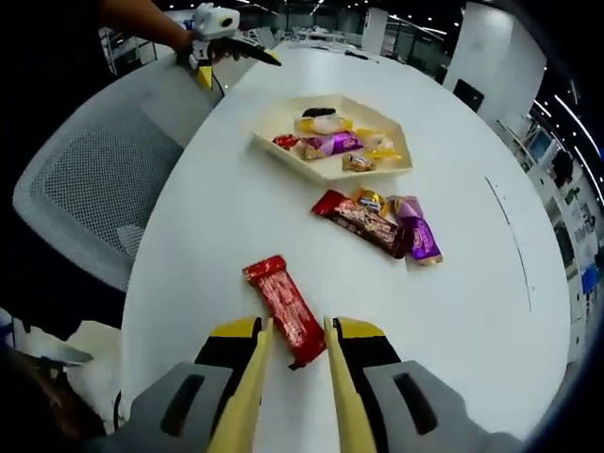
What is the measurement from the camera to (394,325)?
142mm

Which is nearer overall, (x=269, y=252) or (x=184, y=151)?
(x=269, y=252)

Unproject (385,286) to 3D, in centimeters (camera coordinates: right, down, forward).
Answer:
(7.7, 4.9, 16.0)

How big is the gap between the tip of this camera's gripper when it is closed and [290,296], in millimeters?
23

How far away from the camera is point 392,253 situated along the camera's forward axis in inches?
6.60

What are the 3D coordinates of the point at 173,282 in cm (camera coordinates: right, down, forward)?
(-11.2, 4.6, 14.9)

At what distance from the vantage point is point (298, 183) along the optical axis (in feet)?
0.700

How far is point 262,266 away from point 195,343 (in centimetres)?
8.6

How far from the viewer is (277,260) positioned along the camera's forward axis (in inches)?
5.92

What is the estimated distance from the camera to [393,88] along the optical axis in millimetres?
477

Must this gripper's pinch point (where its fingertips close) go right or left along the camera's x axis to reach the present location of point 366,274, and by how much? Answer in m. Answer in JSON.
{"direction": "right", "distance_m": 0.049}

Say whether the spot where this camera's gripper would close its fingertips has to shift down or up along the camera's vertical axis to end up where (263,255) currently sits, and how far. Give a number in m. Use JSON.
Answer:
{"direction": "up", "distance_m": 0.034}

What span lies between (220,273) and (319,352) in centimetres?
10.2

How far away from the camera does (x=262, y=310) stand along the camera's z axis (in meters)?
0.145

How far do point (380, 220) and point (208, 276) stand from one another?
0.166 meters

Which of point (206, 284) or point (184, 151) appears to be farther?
point (184, 151)

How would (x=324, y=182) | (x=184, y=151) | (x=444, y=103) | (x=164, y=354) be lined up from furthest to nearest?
(x=444, y=103), (x=184, y=151), (x=324, y=182), (x=164, y=354)

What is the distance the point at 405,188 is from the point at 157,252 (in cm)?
29.4

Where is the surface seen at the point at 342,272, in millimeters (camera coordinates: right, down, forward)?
(37, 35, 165)

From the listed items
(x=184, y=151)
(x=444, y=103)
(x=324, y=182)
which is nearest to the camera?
(x=324, y=182)

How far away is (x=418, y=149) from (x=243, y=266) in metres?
0.329

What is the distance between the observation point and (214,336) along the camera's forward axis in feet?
0.256

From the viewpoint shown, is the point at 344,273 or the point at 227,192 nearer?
the point at 344,273

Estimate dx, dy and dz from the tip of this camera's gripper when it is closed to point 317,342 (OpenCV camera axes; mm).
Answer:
(2, 24, -2)

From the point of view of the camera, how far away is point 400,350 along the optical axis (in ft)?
0.429

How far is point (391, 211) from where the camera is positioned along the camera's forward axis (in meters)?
0.199

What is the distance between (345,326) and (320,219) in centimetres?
11.7
